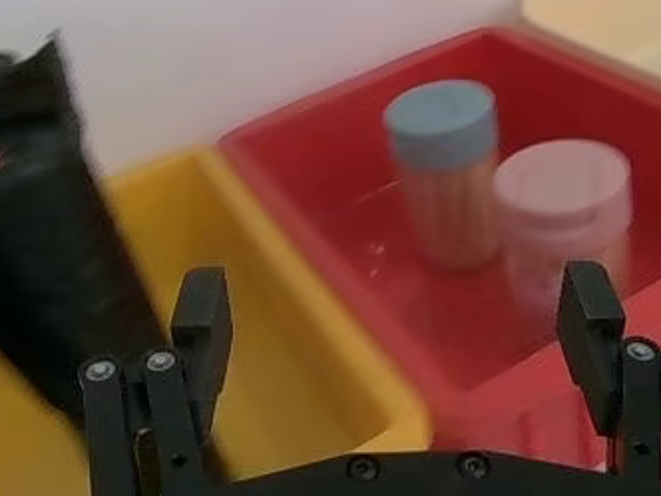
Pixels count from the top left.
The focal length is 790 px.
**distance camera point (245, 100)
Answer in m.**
0.401 m

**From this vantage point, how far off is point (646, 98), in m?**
0.315 m

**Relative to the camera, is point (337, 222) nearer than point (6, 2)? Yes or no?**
no

